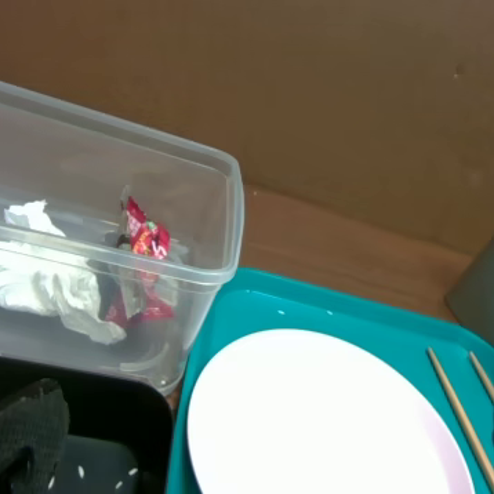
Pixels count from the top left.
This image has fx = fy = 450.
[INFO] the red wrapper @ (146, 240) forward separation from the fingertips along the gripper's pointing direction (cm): 26.7
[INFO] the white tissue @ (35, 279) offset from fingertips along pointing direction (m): 0.170
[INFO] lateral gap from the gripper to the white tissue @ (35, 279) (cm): left by 15.4
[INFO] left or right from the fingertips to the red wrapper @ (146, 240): left
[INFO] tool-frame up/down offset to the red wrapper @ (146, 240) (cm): down by 8.8
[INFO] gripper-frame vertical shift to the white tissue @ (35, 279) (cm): down by 6.9
